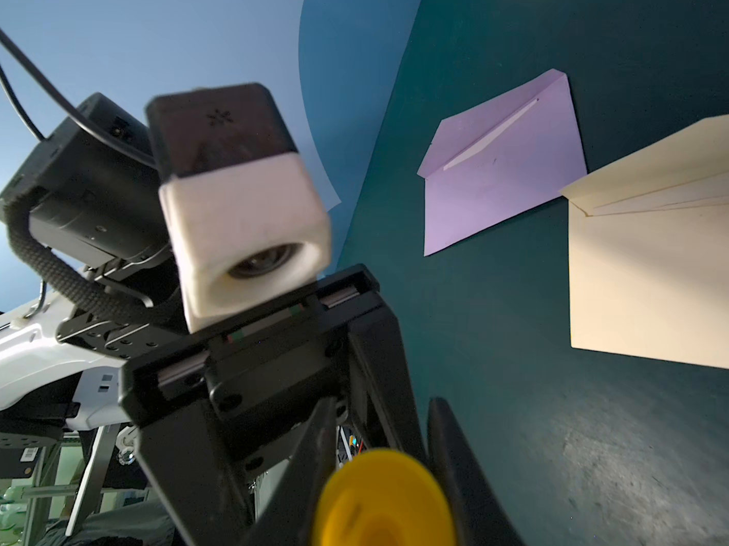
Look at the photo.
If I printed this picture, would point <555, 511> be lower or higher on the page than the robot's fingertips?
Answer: lower
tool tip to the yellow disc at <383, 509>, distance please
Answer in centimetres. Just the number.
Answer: 3
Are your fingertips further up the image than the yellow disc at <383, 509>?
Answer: yes
